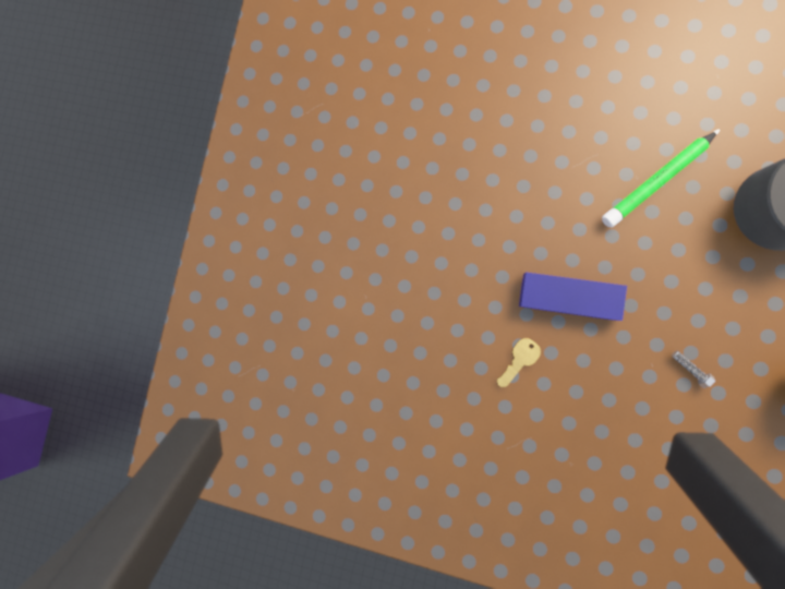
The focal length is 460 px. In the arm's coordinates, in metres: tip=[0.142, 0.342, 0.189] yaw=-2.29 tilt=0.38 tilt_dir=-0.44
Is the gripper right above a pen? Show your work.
Pen: pixel (657, 179)
Where the gripper would land: (445, 346)
Offset right in the image: about 0.149 m
Offset up in the image: about 0.125 m
Image right, in the arm's axes = (cos(yaw), sin(yaw)) = (cos(-2.29), sin(-2.29)) = (-0.659, -0.752)
Image up, in the arm's axes = (-sin(yaw), cos(yaw)) = (0.752, -0.659)
Move = offset right * image right + offset up * image up = 0.149 * (-0.659, -0.752) + 0.125 * (0.752, -0.659) = (-0.004, -0.194) m
Goal = tip + move = (0.142, 0.342) + (-0.004, -0.194) = (0.138, 0.148) m
Length of the move = sqrt((-0.004)^2 + (-0.194)^2) = 0.194 m
Lined up (within 0.02 m)? 0.194 >= 0.02, so no
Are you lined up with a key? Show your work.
Key: pixel (520, 360)
Where the gripper would land: (445, 346)
Offset right in the image: about 0.055 m
Offset up in the image: about -0.009 m
Image right, in the arm's axes = (cos(yaw), sin(yaw)) = (cos(-2.29), sin(-2.29)) = (-0.659, -0.752)
Image up, in the arm's axes = (-sin(yaw), cos(yaw)) = (0.752, -0.659)
Move = offset right * image right + offset up * image up = 0.055 * (-0.659, -0.752) + (-0.009) * (0.752, -0.659) = (-0.043, -0.035) m
Goal = tip + move = (0.142, 0.342) + (-0.043, -0.035) = (0.099, 0.307) m
Length of the move = sqrt((-0.043)^2 + (-0.035)^2) = 0.055 m
Lined up (within 0.02 m)? 0.055 >= 0.02, so no
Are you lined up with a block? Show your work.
Block: pixel (572, 296)
Where the gripper would land: (445, 346)
Offset right in the image: about 0.090 m
Offset up in the image: about 0.039 m
Image right, in the arm's axes = (cos(yaw), sin(yaw)) = (cos(-2.29), sin(-2.29)) = (-0.659, -0.752)
Image up, in the arm's axes = (-sin(yaw), cos(yaw)) = (0.752, -0.659)
Move = offset right * image right + offset up * image up = 0.090 * (-0.659, -0.752) + 0.039 * (0.752, -0.659) = (-0.030, -0.093) m
Goal = tip + move = (0.142, 0.342) + (-0.030, -0.093) = (0.112, 0.249) m
Length of the move = sqrt((-0.030)^2 + (-0.093)^2) = 0.098 m
Lined up (within 0.02 m)? 0.098 >= 0.02, so no
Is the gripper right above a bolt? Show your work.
Bolt: pixel (695, 370)
Where the gripper would land: (445, 346)
Offset right in the image: about 0.176 m
Offset up in the image: about -0.011 m
Image right, in the arm's axes = (cos(yaw), sin(yaw)) = (cos(-2.29), sin(-2.29)) = (-0.659, -0.752)
Image up, in the arm's axes = (-sin(yaw), cos(yaw)) = (0.752, -0.659)
Move = offset right * image right + offset up * image up = 0.176 * (-0.659, -0.752) + (-0.011) * (0.752, -0.659) = (-0.124, -0.125) m
Goal = tip + move = (0.142, 0.342) + (-0.124, -0.125) = (0.018, 0.217) m
Length of the move = sqrt((-0.124)^2 + (-0.125)^2) = 0.176 m
Lined up (within 0.02 m)? 0.176 >= 0.02, so no
